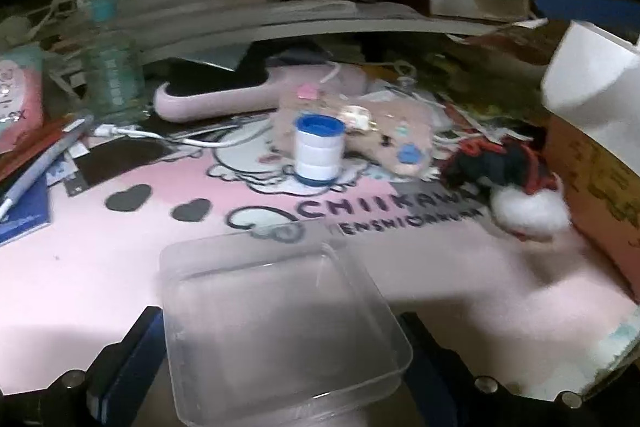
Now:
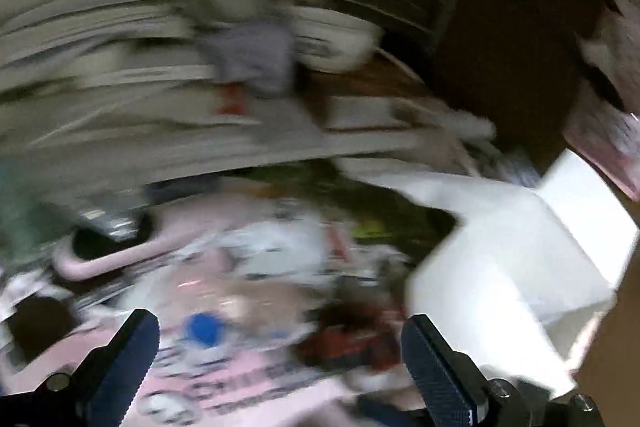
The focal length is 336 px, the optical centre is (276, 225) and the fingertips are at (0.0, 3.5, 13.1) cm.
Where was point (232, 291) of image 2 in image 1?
[351, 104]
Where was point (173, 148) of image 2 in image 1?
[283, 9]
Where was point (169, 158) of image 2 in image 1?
[278, 17]
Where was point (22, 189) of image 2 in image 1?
[124, 42]
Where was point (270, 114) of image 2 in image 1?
[372, 3]
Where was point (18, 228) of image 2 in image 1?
[114, 76]
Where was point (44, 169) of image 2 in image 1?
[149, 30]
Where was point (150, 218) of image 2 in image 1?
[259, 71]
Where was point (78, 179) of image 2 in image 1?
[184, 36]
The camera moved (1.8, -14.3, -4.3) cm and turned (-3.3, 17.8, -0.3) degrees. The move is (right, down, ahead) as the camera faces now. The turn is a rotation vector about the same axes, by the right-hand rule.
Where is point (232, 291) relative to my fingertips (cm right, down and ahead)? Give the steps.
Same point in image 1: (351, 104)
Lens distortion: small
Without the rotation = (351, 104) rotated by (3.3, -17.8, 0.3) degrees = (246, 84)
Shift in y = 84 − 291 = -207 px
Pixels from centre = 84 − 225 = -141 px
Depth = (focal length × move down − pixels from centre × move ahead) ÷ shift = (336 × (-14.3) − (-141) × (-4.3)) ÷ (-207) = (-4804.8 − 606.3) ÷ (-207) = -5411.1 ÷ (-207) = 26.1 cm
Right of the camera = (x − centre x) × depth ÷ focal length = (232 − 276) × 26.1 ÷ 336 = -3.4 cm
Down from the camera = (y − centre y) × depth ÷ focal length = (291 − 225) × 26.1 ÷ 336 = 5.1 cm
From the fingertips = (right, down, depth) − fingertips = (-3.4, 5.1, 26.1) − (0.0, 3.5, 13.1) = (-3.4, 1.6, 13.0) cm
Between the fingers? no
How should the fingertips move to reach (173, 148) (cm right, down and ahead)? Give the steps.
Same point in image 1: (283, 9)
Lens distortion: too large to triangulate
Depth ≈ 27.9 cm
Right of the camera ≈ -9.0 cm
Down from the camera ≈ -6.7 cm
From the fingertips = (right, down, depth) − fingertips = (-9.0, -6.7, 27.9) − (0.0, 3.5, 13.1) = (-9.0, -10.2, 14.8) cm
Between the fingers? no
